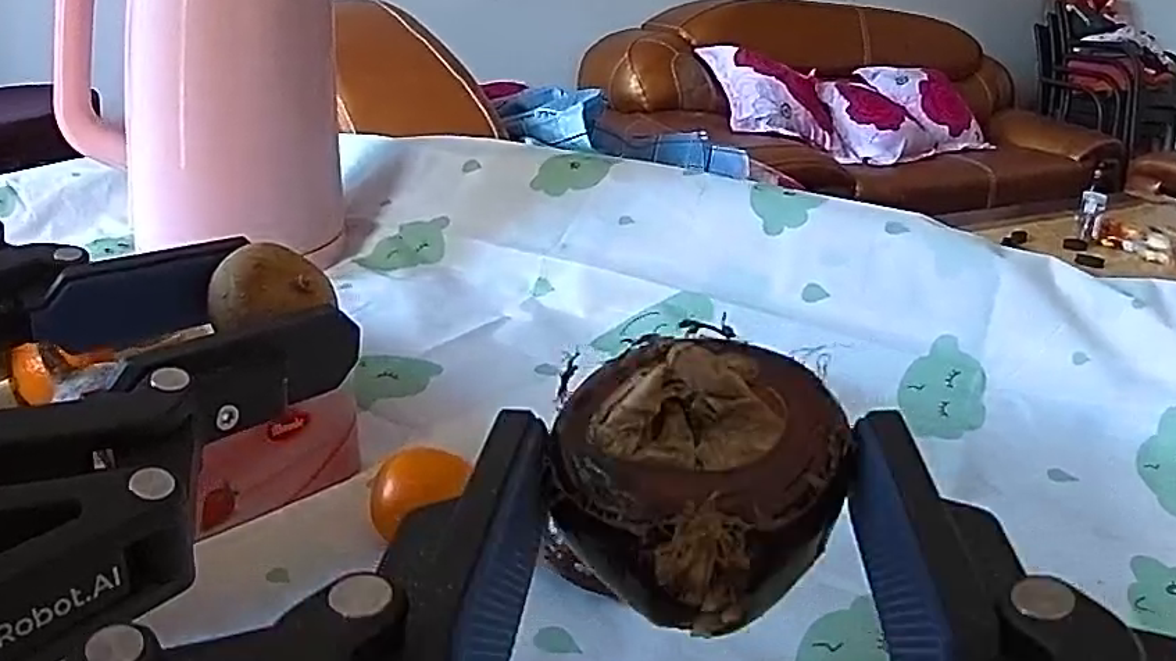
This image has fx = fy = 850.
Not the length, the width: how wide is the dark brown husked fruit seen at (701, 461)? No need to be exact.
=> 4 cm
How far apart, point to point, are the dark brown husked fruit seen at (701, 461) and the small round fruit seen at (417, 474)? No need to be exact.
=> 17 cm
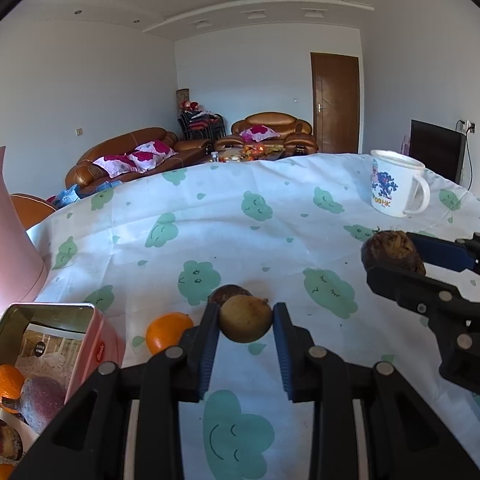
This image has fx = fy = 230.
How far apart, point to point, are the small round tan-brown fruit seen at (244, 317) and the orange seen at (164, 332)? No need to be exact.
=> 7 cm
